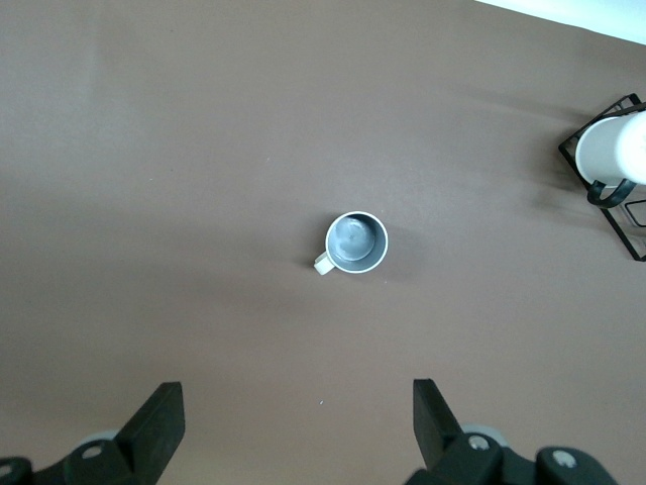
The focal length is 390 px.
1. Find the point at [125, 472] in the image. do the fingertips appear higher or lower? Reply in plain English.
The fingertips are higher in the image.
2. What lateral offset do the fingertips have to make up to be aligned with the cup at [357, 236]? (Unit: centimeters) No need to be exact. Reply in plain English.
Estimate: 6 cm right.
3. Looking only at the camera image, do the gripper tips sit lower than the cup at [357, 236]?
Yes.
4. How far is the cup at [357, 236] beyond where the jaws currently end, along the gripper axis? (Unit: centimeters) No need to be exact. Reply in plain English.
About 44 cm along the axis.
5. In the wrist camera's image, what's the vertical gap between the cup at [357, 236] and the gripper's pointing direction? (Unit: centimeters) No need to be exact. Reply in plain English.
A correction of 2 cm up.
